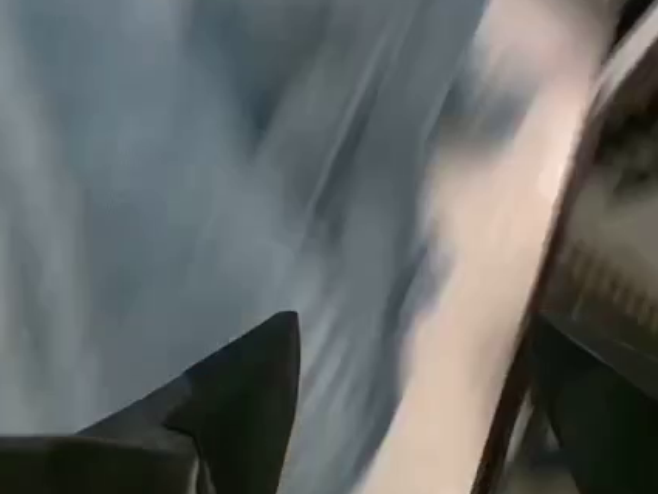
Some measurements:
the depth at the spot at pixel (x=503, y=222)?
40.5 cm
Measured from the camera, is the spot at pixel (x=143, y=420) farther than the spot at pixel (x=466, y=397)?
No
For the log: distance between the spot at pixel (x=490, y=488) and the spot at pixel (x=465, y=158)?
25.0 cm
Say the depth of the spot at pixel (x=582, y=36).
53.5 cm
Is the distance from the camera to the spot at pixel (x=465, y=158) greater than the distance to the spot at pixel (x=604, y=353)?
Yes
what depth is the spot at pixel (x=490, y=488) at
32.5 cm
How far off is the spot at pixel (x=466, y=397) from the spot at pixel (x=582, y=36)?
43.4 cm
